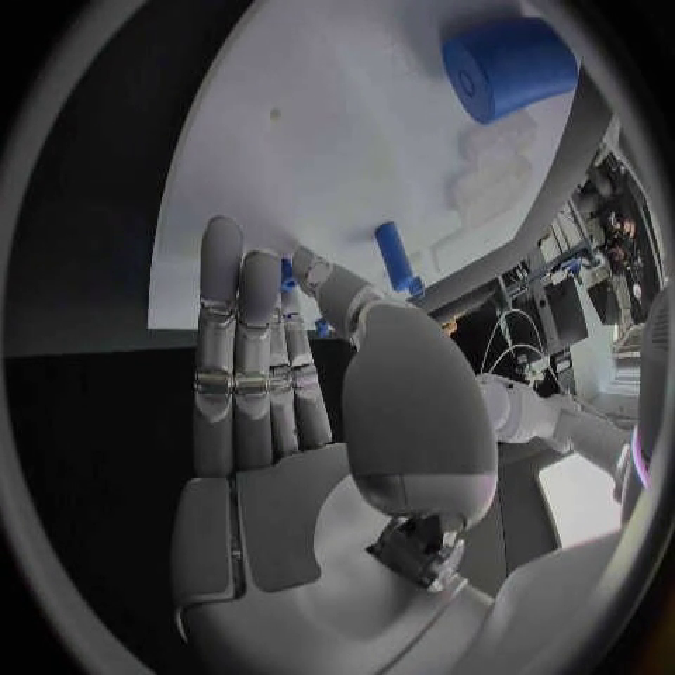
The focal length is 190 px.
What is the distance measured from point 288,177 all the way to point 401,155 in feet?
0.192

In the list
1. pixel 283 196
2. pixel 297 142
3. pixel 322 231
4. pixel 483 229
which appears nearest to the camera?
pixel 297 142

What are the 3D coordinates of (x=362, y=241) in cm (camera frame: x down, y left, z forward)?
(-6.1, -2.3, 14.2)

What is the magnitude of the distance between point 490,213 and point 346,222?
0.569ft

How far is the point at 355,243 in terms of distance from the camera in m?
0.143

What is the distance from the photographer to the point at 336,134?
62mm

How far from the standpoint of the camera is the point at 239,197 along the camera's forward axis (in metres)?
0.073

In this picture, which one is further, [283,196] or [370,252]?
[370,252]

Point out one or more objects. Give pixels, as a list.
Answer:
- blue cylinder (509, 66)

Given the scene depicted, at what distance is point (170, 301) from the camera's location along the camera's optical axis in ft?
0.378

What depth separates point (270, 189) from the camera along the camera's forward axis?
0.077 meters

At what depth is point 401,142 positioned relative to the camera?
0.071 metres

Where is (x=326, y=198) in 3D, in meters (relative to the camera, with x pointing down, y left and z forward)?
(-0.062, 0.003, 0.095)

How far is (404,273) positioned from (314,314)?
163 mm

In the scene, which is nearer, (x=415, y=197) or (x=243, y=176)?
(x=243, y=176)

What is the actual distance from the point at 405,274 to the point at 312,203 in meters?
0.065

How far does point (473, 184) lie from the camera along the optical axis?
109mm

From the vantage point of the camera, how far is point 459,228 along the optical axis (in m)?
0.166
